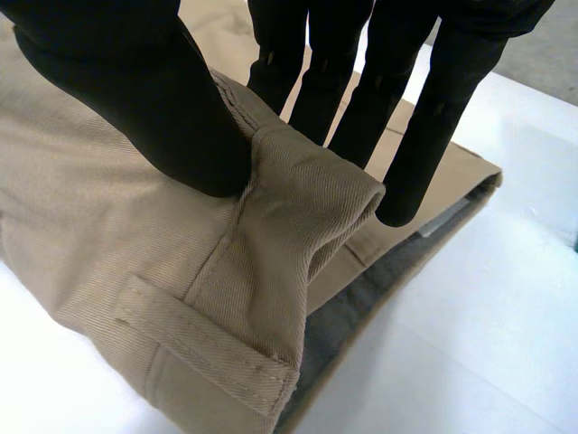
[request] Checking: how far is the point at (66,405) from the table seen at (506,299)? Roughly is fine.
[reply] Roughly 25 centimetres.
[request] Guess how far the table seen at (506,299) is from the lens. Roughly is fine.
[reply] It's roughly 22 centimetres from the lens.
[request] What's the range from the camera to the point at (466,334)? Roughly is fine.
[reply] It's 20 centimetres away.
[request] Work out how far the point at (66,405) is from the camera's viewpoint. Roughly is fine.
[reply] The camera is 15 centimetres from the point at (66,405).
